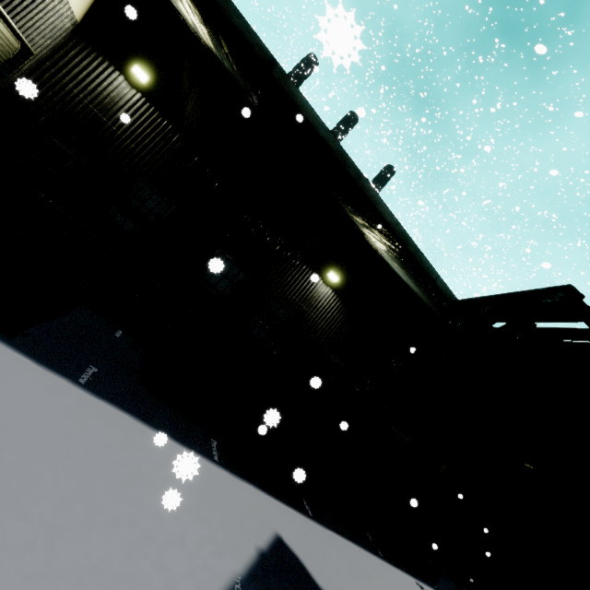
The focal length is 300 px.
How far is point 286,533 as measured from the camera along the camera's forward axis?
4.88 m

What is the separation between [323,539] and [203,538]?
3.23 m

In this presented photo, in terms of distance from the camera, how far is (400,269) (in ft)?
31.9

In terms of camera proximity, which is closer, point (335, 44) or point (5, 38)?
point (335, 44)

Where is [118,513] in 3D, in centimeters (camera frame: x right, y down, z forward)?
(-177, 219, 296)

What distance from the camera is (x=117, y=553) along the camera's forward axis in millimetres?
2621

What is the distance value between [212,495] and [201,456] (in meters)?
0.79

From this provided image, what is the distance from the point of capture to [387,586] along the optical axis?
5895mm

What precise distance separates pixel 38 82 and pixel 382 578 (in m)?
14.9

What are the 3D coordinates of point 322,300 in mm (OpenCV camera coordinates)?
(1137, 212, 12336)

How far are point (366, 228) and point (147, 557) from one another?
8556 mm

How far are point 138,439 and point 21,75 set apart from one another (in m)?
10.4

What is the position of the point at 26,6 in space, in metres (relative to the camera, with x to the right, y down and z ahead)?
(-6.26, -6.71, 6.87)

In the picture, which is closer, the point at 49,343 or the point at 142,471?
the point at 142,471

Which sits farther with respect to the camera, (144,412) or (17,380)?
(144,412)

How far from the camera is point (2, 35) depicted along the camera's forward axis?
7.13m

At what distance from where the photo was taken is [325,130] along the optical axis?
5008 mm

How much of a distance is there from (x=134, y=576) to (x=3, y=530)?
111cm

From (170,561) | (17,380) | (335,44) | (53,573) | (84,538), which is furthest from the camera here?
(17,380)

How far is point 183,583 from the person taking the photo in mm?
2830

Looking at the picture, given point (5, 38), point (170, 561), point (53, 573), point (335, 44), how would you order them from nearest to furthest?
point (335, 44)
point (53, 573)
point (170, 561)
point (5, 38)

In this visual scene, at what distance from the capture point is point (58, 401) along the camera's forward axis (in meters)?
3.66

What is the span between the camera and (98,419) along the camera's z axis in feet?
12.8
